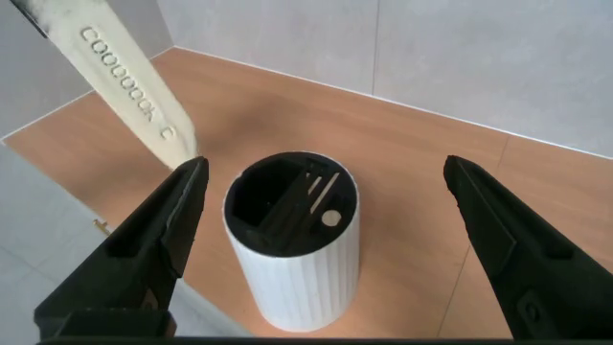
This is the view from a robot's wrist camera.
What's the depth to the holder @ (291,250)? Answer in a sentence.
The holder @ (291,250) is at a depth of 303 mm.
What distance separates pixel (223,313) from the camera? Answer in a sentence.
The depth of pixel (223,313) is 462 mm.
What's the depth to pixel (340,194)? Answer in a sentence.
Measured from the camera, pixel (340,194) is 340 mm away.
